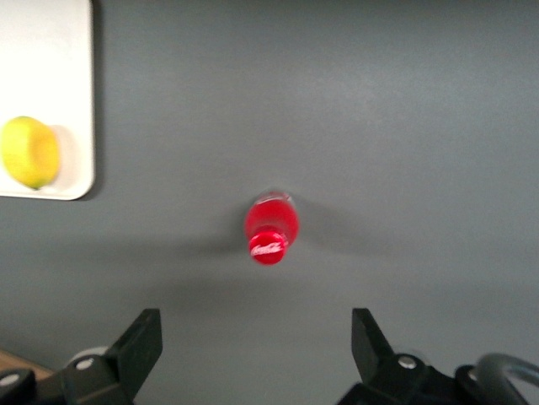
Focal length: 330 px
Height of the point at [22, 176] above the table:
4.2 cm
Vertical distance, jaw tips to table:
25.6 cm
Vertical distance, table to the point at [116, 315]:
0.0 cm
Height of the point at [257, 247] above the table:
15.1 cm
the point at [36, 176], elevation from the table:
3.2 cm
